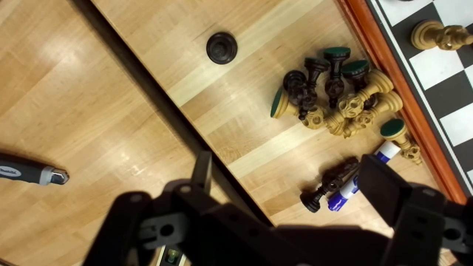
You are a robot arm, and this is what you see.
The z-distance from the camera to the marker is 35 centimeters.
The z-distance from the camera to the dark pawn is 31 centimeters.
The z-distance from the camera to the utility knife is 40 centimeters.
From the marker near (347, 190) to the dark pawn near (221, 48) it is 24 centimeters.
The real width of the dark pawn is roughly 4 centimeters.
